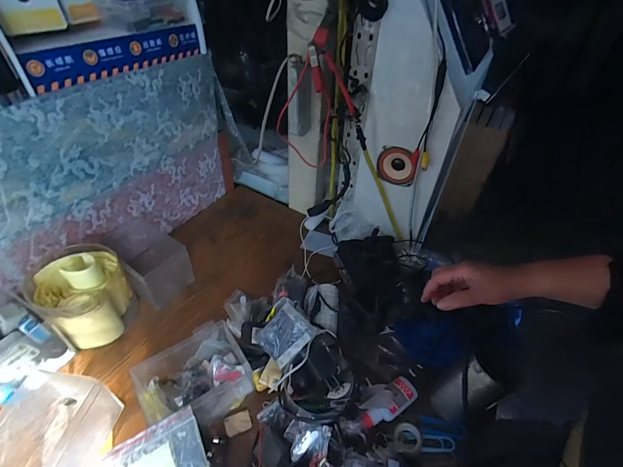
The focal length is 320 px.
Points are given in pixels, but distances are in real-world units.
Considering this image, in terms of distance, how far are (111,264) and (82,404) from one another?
0.688 feet

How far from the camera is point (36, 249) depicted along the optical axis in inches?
19.99

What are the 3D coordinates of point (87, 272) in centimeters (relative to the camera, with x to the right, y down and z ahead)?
(-34.9, 6.1, 50.4)

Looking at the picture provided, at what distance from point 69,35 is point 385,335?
0.694 m

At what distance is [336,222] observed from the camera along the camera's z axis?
2.219ft

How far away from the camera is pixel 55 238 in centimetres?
52.3

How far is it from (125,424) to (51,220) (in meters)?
0.329

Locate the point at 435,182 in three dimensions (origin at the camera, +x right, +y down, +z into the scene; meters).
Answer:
(0.228, -0.095, 0.598)

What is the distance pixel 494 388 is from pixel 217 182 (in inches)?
27.21

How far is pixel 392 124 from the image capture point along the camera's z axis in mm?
1142

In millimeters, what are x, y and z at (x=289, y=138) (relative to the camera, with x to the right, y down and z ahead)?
(-44, -192, 655)

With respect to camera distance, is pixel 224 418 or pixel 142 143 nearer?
pixel 224 418

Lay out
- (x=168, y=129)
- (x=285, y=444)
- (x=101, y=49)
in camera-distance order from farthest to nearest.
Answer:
1. (x=168, y=129)
2. (x=101, y=49)
3. (x=285, y=444)

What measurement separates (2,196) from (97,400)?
31.7 cm

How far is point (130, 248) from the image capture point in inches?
25.56

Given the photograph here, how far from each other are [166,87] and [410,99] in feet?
2.562

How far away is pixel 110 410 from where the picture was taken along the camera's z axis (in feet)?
1.527

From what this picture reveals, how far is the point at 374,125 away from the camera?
1119mm

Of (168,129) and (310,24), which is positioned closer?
(310,24)

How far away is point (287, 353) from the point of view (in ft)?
1.601

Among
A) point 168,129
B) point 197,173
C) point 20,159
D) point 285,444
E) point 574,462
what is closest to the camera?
point 574,462

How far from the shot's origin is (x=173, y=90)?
610 mm

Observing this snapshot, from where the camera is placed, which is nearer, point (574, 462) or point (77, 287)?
point (574, 462)
